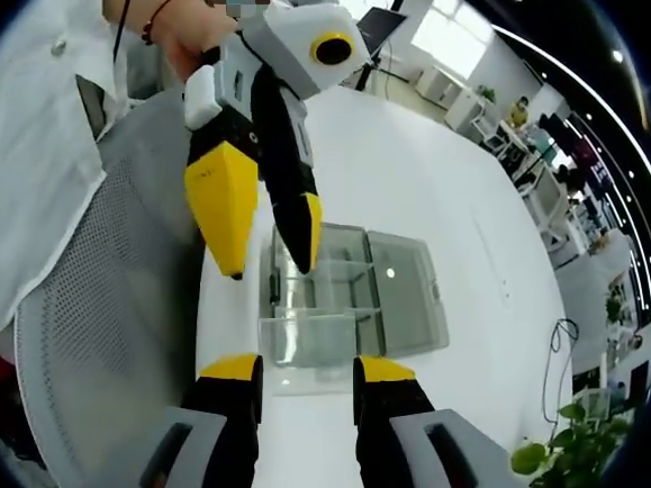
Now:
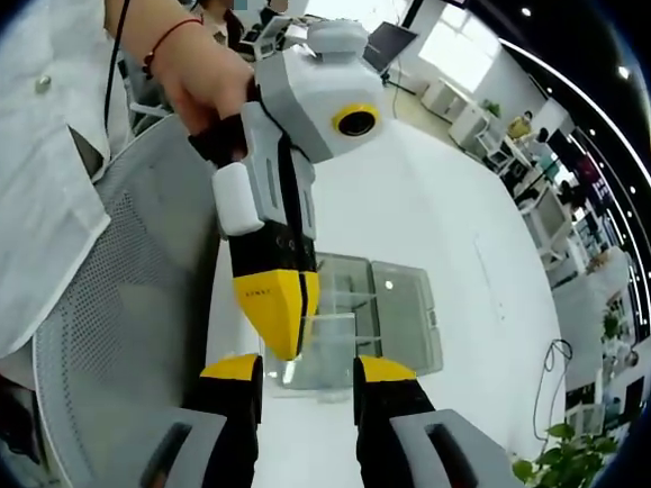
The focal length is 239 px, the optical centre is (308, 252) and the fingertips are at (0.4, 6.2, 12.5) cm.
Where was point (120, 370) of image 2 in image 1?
[109, 358]
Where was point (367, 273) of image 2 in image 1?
[363, 244]
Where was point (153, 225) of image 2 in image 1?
[147, 195]
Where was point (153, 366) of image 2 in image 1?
[144, 355]
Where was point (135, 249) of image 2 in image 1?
[128, 221]
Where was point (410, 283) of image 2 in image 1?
[410, 255]
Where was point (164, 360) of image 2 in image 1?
[156, 350]
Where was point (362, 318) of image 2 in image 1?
[360, 290]
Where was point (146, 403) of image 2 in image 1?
[138, 397]
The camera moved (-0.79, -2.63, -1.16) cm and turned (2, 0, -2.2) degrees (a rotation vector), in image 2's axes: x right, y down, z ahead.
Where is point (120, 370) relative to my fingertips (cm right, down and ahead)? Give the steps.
Match in image 1: (109, 358)
Lens distortion: too large to triangulate
Estimated depth ≈ 13.3 cm
Right of the camera ≈ -15.6 cm
Down from the camera ≈ 9.8 cm
From the fingertips = (right, down, depth) − fingertips = (-15.6, 9.8, 13.3) − (0.4, 6.2, 12.5) = (-16.0, 3.6, 0.8) cm
Is that point where the fingertips would close? no
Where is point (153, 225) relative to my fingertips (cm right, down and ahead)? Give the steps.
Match in image 1: (147, 195)
Lens distortion: too large to triangulate
Estimated depth ≈ 21.0 cm
Right of the camera ≈ -16.2 cm
Down from the camera ≈ -2.8 cm
From the fingertips = (right, down, depth) − fingertips = (-16.2, -2.8, 21.0) − (0.4, 6.2, 12.5) = (-16.6, -9.0, 8.5) cm
Is that point where the fingertips would close? no
